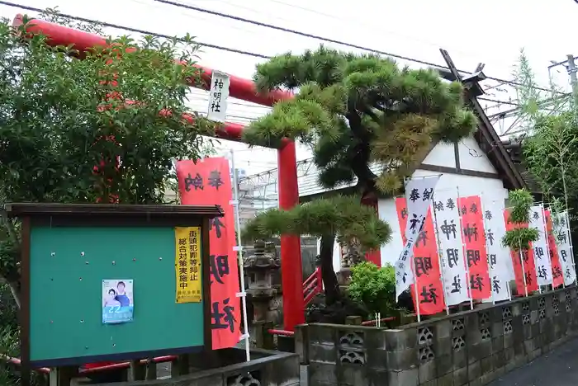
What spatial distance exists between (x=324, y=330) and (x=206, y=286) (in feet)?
11.1

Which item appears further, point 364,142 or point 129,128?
point 364,142

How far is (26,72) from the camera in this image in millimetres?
4355

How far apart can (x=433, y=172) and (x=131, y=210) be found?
35.4 feet

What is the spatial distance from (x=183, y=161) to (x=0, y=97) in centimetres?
165

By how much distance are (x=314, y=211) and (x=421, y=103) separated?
2.42 metres

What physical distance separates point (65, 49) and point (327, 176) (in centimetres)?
540

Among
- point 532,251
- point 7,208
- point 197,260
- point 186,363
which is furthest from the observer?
point 532,251

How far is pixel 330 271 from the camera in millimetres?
8453

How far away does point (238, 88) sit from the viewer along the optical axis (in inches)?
338

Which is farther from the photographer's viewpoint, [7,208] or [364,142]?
[364,142]

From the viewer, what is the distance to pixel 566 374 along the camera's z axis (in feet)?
29.4

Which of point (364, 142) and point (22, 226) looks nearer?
point (22, 226)

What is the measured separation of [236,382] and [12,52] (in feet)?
11.3

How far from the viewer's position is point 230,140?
29.5 ft

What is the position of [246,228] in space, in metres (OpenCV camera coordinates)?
(-0.61, 0.51, 7.37)

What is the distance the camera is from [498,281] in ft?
31.4

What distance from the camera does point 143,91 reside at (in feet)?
15.0

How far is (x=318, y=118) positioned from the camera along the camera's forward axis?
6.77 m

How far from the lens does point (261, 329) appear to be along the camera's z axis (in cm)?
782

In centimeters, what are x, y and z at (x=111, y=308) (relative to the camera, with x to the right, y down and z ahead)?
(-143, 93, 416)

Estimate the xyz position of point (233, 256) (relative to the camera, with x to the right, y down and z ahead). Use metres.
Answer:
(-0.54, 0.61, 5.01)

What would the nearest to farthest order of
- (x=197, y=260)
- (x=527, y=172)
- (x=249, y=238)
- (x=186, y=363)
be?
1. (x=197, y=260)
2. (x=186, y=363)
3. (x=249, y=238)
4. (x=527, y=172)
